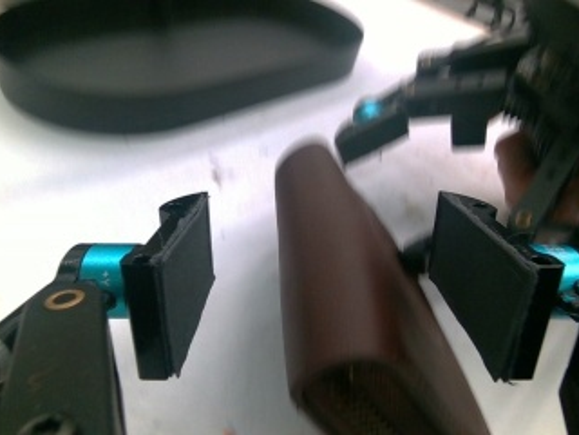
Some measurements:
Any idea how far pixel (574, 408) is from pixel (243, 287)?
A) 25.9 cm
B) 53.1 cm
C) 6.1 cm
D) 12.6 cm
D)
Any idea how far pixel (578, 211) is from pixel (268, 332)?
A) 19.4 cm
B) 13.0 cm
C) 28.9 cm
B)
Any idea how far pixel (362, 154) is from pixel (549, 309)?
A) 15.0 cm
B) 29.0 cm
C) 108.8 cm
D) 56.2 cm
A)
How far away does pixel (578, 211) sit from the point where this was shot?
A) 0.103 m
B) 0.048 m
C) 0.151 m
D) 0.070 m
C)
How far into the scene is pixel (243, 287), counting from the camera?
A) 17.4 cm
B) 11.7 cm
A)
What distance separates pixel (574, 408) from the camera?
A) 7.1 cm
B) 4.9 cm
A)
